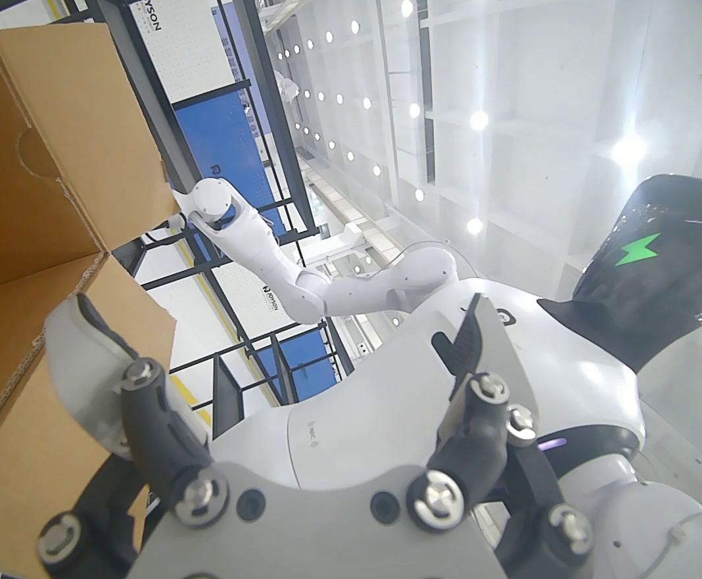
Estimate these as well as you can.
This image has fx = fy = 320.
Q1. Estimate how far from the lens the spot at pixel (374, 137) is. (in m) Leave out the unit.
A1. 6.143

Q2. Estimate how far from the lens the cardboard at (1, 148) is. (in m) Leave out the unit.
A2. 0.248

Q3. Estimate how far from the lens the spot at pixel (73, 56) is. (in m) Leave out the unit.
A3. 0.273

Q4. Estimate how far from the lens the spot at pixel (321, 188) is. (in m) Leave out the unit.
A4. 7.266

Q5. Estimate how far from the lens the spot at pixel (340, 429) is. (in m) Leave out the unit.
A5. 0.449

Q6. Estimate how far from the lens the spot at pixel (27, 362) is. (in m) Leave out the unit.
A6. 0.183

